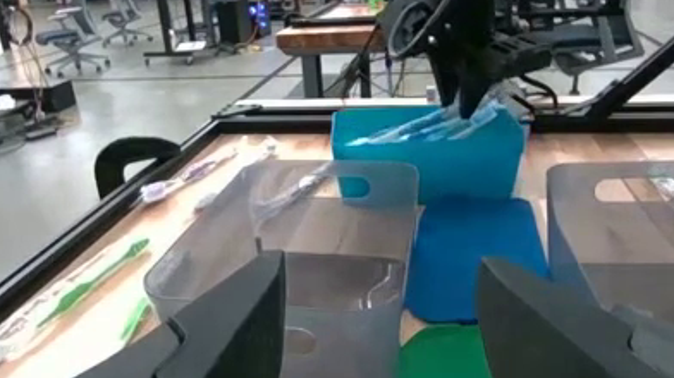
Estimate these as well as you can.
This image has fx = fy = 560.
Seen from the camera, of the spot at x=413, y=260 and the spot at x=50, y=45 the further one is the spot at x=50, y=45.
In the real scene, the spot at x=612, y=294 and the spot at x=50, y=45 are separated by 517.8 centimetres, point to point.
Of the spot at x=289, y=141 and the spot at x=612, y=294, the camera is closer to the spot at x=612, y=294.
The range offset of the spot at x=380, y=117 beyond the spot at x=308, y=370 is 33.8 centimetres.
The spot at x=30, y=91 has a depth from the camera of 383.7 centimetres.
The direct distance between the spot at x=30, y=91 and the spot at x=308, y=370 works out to 420.2 centimetres.
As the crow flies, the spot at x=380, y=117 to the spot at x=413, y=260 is 22.0 centimetres.
